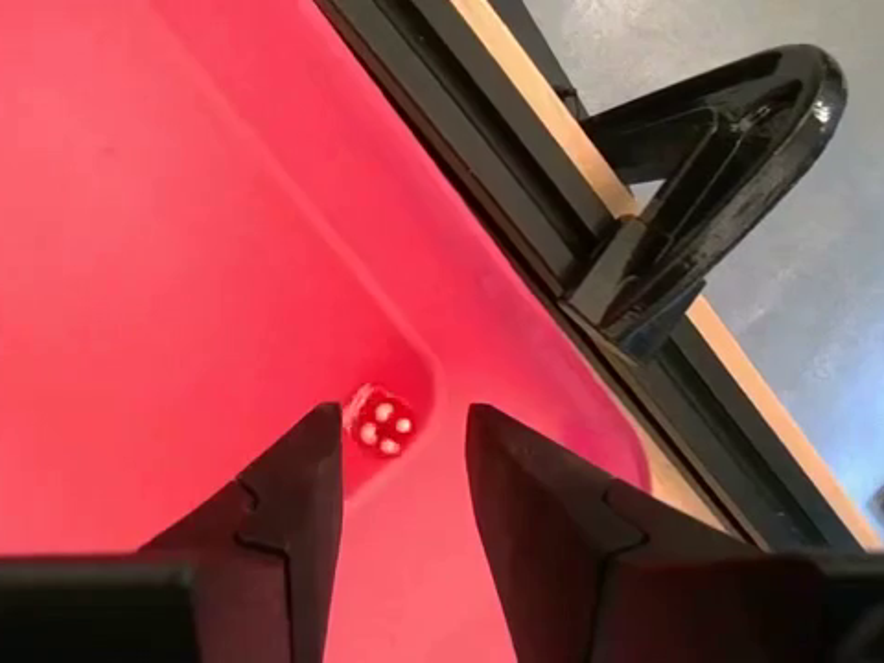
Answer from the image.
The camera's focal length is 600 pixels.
Input: 40 millimeters of clearance, enough for the small red die at (380, 417)?
Output: yes
Input: At what distance from the camera does the small red die at (380, 417) appear in millimetres?
Output: 149
